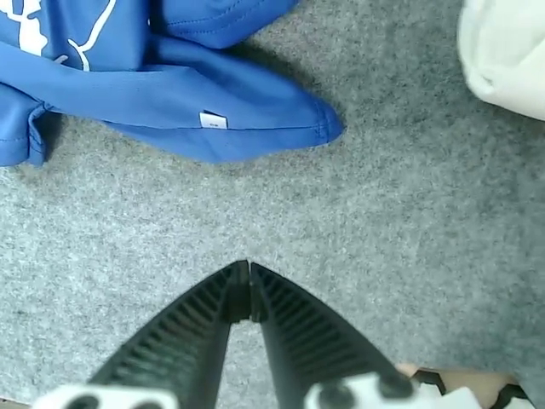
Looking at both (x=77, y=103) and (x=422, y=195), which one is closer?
(x=77, y=103)

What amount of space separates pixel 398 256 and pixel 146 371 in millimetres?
185

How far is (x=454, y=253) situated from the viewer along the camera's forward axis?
231 millimetres

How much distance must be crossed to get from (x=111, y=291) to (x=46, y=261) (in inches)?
2.06

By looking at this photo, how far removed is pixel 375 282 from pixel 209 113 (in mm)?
142

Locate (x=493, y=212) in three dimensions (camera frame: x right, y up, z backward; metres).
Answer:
(0.129, -0.004, -0.224)

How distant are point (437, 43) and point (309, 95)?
77mm

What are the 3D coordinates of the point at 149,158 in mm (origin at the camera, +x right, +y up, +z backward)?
(-79, 31, -249)

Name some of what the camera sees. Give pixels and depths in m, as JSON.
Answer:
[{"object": "crumpled blue shirt", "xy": [169, 85], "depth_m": 0.185}]

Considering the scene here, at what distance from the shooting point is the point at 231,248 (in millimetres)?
253

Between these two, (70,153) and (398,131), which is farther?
(70,153)

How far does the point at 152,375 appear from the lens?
0.081 metres

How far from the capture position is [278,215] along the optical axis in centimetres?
24.3

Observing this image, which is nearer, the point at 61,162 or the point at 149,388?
the point at 149,388

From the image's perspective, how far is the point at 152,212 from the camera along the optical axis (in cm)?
25.6

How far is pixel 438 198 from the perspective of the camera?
227 millimetres

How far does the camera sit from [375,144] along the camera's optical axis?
226 millimetres

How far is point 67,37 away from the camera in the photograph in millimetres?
193
